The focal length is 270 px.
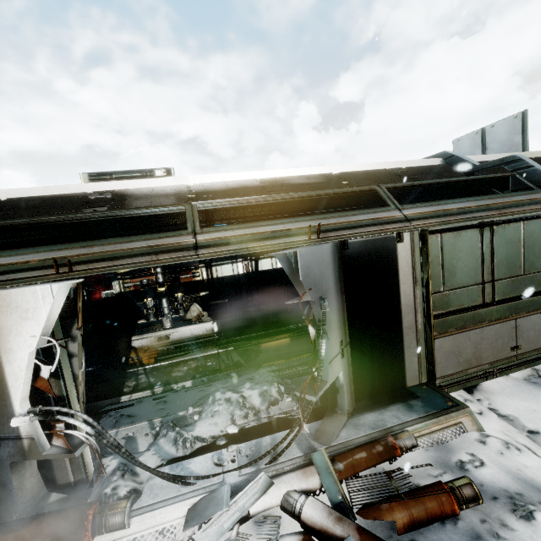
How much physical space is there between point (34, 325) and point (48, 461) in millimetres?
2086

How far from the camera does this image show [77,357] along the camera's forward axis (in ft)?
11.8

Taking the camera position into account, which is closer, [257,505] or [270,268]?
[257,505]

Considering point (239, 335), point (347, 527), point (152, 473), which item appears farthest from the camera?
point (239, 335)

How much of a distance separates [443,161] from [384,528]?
8.73 meters

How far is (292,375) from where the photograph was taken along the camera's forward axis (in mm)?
6402

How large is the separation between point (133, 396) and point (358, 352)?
5.30 m

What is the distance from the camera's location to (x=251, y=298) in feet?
39.3

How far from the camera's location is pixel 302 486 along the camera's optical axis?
3178 millimetres

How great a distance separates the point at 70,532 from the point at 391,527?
3366 millimetres

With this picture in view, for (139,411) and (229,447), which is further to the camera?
(139,411)

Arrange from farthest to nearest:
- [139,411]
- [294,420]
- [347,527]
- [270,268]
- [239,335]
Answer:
[270,268] → [239,335] → [139,411] → [294,420] → [347,527]

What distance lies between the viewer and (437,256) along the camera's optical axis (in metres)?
4.42

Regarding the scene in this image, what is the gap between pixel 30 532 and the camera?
2.84m

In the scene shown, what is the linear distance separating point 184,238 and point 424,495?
4173 mm

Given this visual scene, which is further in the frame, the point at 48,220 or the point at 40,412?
the point at 48,220

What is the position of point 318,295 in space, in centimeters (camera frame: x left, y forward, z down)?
(-61, 344, 32)

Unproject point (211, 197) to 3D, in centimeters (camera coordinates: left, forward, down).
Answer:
(125, 573, -155)

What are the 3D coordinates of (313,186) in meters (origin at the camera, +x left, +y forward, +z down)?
(-1.00, 6.31, -1.96)

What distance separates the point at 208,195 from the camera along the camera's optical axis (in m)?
5.78

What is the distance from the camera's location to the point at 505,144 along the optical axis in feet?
41.6

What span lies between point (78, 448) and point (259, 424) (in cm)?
238

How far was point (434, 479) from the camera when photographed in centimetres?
322
